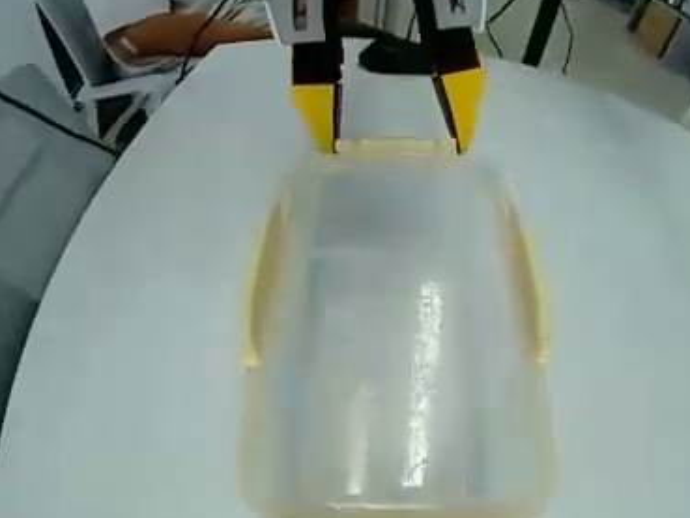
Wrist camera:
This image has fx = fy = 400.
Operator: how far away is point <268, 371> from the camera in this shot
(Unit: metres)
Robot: About 0.208 m.
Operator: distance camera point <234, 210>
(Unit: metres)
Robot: About 0.304 m.
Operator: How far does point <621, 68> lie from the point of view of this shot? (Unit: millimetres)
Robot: About 2343 mm.
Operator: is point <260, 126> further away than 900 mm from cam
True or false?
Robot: False.
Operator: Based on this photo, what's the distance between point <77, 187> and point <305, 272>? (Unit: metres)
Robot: About 0.285 m.
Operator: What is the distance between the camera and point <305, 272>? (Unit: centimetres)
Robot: About 22.1 cm.
